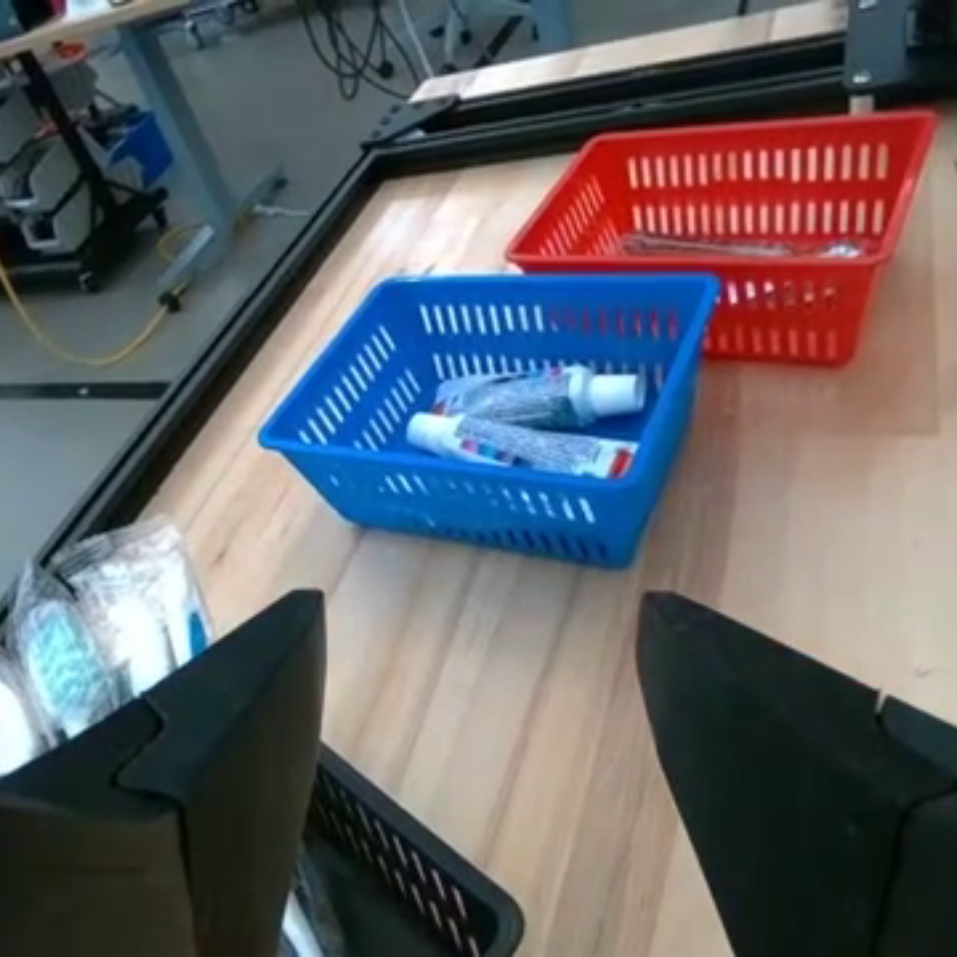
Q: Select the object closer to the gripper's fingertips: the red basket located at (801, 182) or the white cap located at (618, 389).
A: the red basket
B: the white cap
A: B
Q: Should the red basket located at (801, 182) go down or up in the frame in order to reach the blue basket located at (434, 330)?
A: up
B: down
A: B
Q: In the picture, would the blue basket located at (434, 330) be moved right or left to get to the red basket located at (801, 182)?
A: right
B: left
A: A
